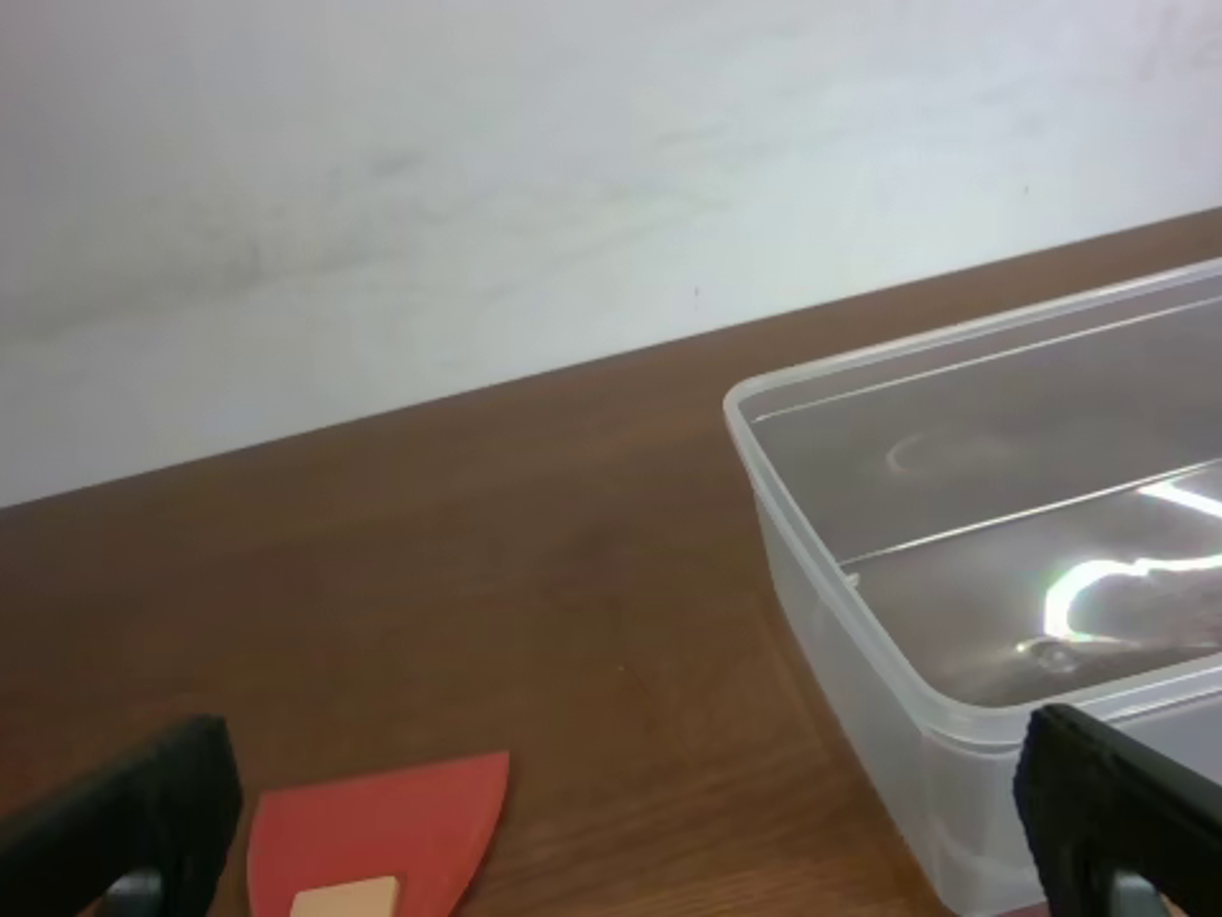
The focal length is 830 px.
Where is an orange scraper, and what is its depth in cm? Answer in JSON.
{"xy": [367, 844], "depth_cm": 28.5}
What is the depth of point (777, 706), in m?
0.314
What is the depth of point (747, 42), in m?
0.551
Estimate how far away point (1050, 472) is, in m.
0.368
